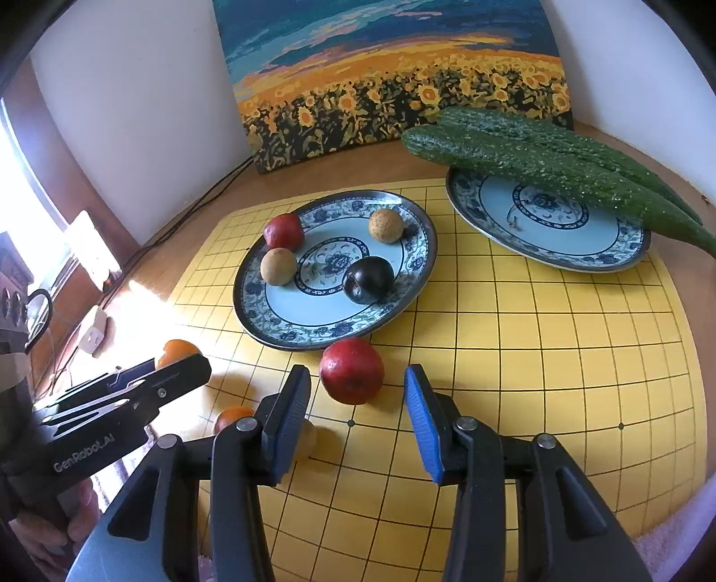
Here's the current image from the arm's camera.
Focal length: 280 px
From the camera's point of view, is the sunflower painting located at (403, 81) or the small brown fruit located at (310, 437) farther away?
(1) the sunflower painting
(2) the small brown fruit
1
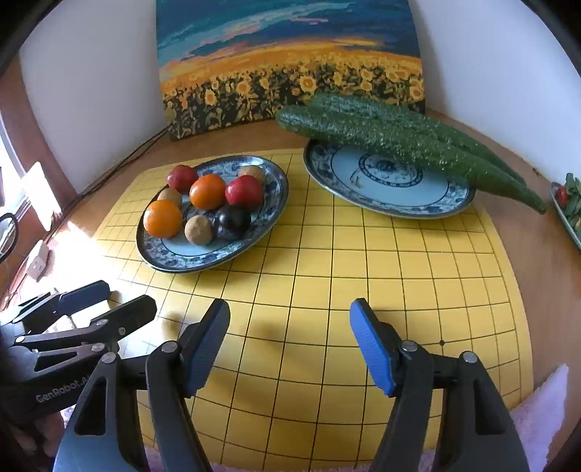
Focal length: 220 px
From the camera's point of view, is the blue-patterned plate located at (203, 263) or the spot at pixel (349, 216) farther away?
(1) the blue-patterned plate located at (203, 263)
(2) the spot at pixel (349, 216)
2
